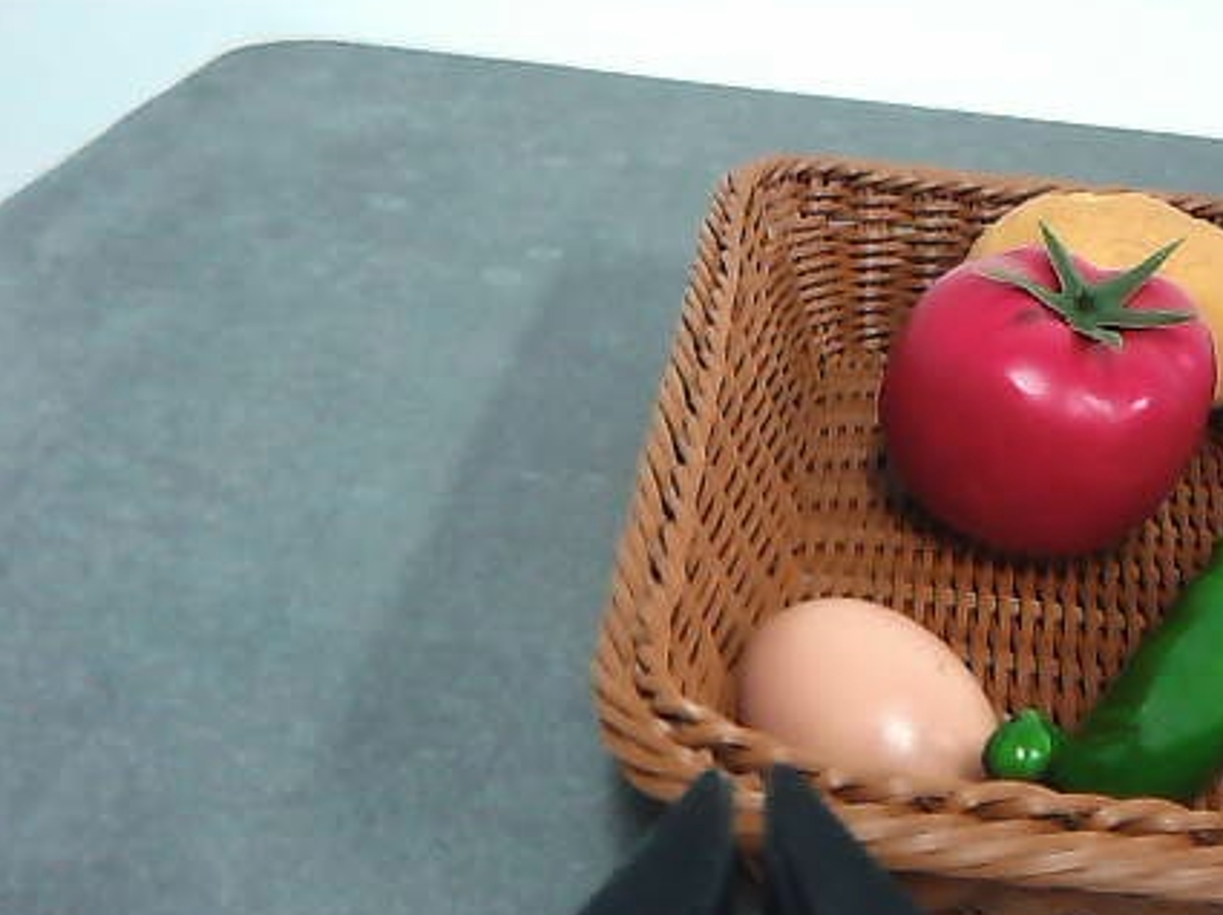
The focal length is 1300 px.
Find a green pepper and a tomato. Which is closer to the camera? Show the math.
Green pepper: pixel (1218, 666), depth ≈ 27.1 cm
Tomato: pixel (1046, 389), depth ≈ 30.1 cm
Comparison: 27.1 < 30.1
Answer: green pepper
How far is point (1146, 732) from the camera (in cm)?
25.8
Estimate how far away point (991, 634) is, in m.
0.31
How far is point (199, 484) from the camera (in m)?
0.35
